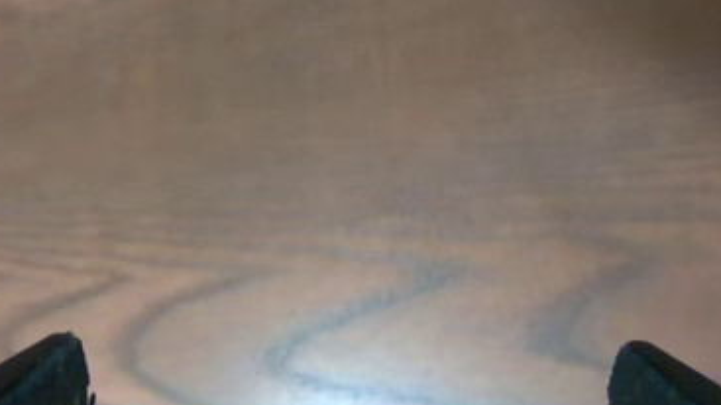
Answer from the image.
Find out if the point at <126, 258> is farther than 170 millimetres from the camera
Yes.

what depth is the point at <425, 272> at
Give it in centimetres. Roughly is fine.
32 centimetres.

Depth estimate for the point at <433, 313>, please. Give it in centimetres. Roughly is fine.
31 centimetres.

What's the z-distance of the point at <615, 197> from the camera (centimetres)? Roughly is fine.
29 centimetres.

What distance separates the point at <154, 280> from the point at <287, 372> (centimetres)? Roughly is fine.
10 centimetres.

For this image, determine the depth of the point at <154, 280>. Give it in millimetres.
370 millimetres.

